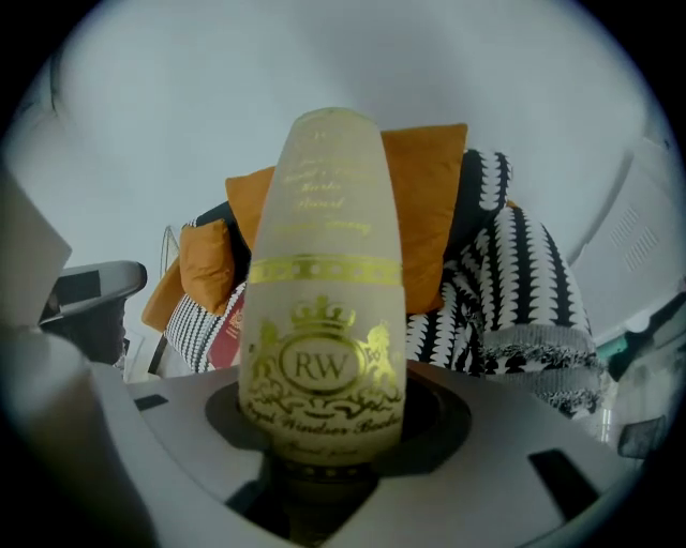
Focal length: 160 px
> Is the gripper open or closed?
Closed around an object
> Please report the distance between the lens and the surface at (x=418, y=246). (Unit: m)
0.248 metres.
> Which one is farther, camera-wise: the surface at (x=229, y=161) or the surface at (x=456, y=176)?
The surface at (x=229, y=161) is the farther one.
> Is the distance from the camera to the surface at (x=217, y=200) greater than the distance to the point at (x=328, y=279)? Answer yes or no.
yes
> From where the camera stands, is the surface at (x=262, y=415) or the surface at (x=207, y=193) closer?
It looks like the surface at (x=262, y=415) is nearer.
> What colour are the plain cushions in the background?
The plain cushions are orange.
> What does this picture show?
A wrist or gripper camera view shows a pale, tapered object with gold lettering and a crest held up close, with orange cushions and black-and-white patterned fabric behind it.
